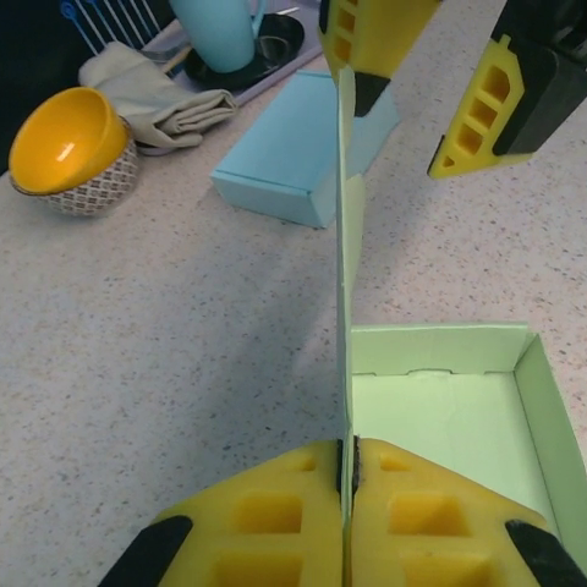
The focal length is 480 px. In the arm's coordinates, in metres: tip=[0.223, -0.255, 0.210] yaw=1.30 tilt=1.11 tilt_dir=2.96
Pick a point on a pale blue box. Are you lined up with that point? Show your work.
Pale blue box: pixel (299, 153)
Spot straight below the gripper: (415, 574)
Offset right in the image ≈ -0.071 m
Offset up in the image ≈ 0.302 m
Image right, in the arm's axes = (cos(yaw), sin(yaw)) = (cos(1.30), sin(1.30)) = (0.267, 0.964)
Image up, in the arm's axes = (-sin(yaw), cos(yaw)) = (-0.964, 0.267)
Move = offset right × image right + offset up × image up = -0.071 × (0.267, 0.964) + 0.302 × (-0.964, 0.267) = (-0.310, 0.012) m
Goal = tip + move = (0.223, -0.255) + (-0.310, 0.012) = (-0.087, -0.243) m
Length of the move = √((-0.310)² + 0.012²) = 0.310 m
Lined up (within 0.02 m)? 0.310 ≥ 0.02, so no
